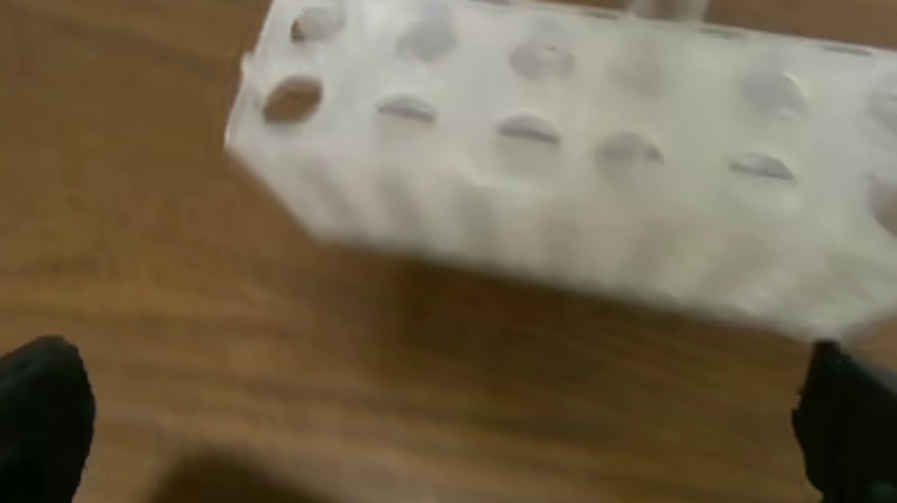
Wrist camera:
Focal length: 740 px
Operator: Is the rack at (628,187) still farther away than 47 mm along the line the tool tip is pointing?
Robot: Yes.
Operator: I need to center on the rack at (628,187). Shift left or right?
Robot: right
